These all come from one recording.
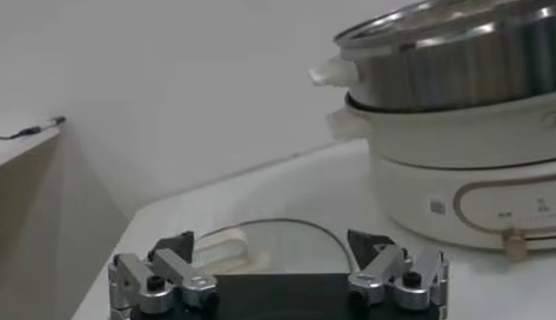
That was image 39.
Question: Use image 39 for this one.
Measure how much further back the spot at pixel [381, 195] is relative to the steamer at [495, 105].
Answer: 15 cm behind.

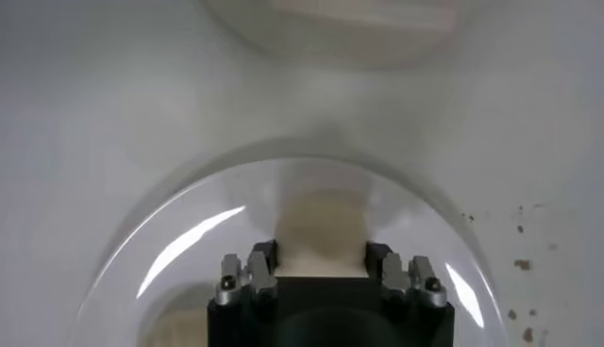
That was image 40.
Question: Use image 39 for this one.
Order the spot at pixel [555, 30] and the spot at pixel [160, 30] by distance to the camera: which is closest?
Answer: Should be the spot at pixel [555, 30].

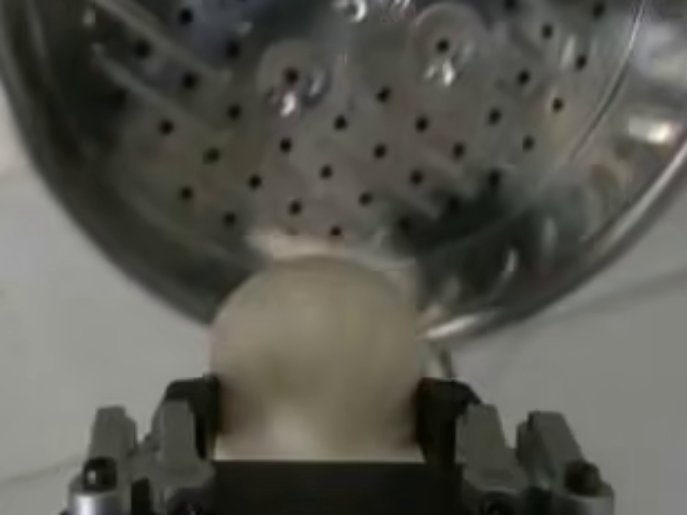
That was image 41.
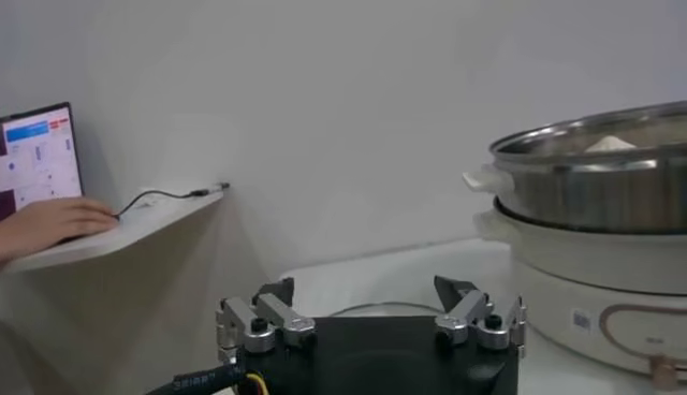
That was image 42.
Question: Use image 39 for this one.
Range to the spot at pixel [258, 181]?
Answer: Looks like 72 cm.

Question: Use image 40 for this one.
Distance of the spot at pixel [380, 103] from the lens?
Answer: 27 cm, roughly.

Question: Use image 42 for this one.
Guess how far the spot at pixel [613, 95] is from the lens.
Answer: Its depth is about 65 cm.

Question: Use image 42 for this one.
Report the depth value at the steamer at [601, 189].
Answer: 30 cm, roughly.

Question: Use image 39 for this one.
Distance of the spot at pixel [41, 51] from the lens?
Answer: Roughly 68 cm.

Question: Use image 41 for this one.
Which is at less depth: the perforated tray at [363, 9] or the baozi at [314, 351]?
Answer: The closer one is the baozi.

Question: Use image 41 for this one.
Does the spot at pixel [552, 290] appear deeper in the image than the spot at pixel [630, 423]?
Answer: no

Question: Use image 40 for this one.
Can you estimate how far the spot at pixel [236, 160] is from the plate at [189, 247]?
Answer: That's roughly 8 cm.

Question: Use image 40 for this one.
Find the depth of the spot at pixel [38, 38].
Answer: Estimated at 26 cm.

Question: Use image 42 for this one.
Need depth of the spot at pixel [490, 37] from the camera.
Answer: The camera is 65 cm from the spot at pixel [490, 37].

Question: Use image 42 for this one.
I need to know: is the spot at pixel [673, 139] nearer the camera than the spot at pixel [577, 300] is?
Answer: no

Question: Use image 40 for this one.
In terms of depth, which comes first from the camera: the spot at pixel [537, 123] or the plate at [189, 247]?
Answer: The plate at [189, 247] is the nearer one.

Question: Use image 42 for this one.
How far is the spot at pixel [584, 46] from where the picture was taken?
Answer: Its depth is about 63 cm.

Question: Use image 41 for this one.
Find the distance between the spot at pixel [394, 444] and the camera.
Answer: Maybe 23 cm.

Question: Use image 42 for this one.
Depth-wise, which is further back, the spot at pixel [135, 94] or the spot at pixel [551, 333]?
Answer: Farther: the spot at pixel [135, 94]

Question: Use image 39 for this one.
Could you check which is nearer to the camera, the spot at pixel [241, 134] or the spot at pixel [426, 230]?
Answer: Pretty sure it's the spot at pixel [426, 230].

